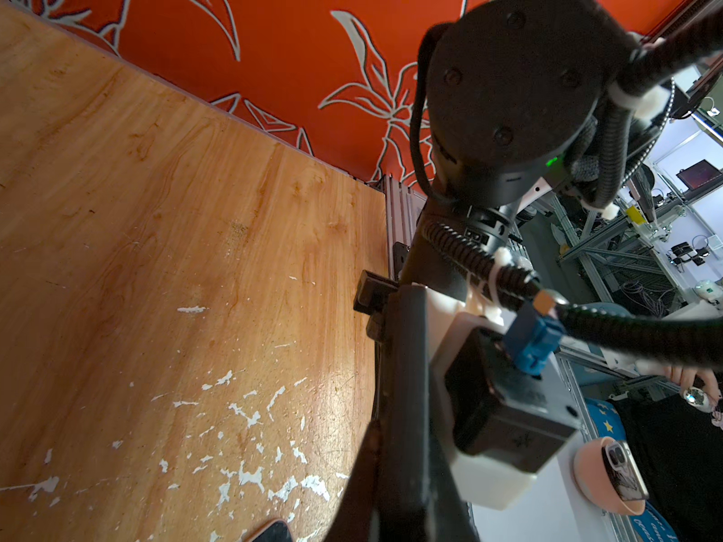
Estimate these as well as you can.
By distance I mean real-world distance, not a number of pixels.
Prompt: Please determine how far apart point 336,216 and point 331,357 are. Tell me briefly.
Response: approx 271 mm

Prompt: Quick one: depth of point 33,495? Tell me briefly.
Response: Point 33,495 sits about 276 mm away.

Prompt: From the camera, how far is point 153,291? Tell me briefly.
Response: Its depth is about 389 mm.

